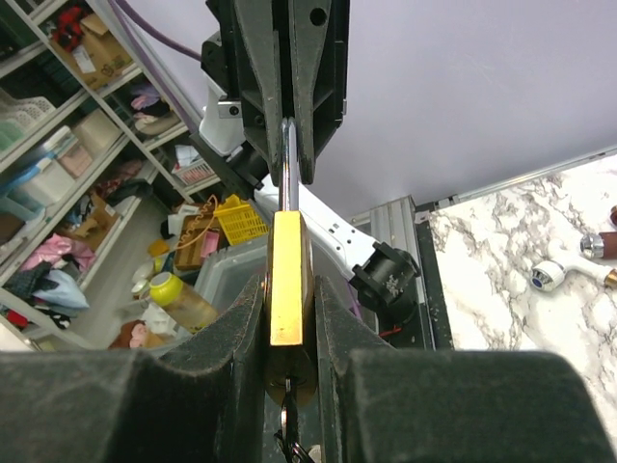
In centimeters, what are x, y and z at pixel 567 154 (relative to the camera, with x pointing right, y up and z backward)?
(49.2, 15.1, -71.7)

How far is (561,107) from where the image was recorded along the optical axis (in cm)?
65.7

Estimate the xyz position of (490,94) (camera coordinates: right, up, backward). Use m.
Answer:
(0.313, 0.243, -0.655)

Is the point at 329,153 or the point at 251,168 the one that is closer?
the point at 251,168

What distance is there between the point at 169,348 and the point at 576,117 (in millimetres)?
932

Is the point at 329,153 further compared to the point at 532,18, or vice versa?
the point at 329,153

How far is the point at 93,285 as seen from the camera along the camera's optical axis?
7.414 feet

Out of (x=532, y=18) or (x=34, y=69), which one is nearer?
(x=532, y=18)

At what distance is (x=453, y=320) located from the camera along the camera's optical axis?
583mm

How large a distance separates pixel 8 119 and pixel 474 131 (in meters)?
2.310

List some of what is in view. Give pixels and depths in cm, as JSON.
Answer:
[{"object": "brass padlock", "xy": [287, 265], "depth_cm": 10.9}]

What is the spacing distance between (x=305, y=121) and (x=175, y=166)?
8.227 ft

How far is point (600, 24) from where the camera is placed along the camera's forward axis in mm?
567

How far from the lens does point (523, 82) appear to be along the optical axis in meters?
0.636

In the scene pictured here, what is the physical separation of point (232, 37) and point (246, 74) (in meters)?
0.022

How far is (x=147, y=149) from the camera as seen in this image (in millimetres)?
2396

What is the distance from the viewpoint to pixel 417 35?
1.978ft

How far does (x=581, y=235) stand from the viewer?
1.869ft
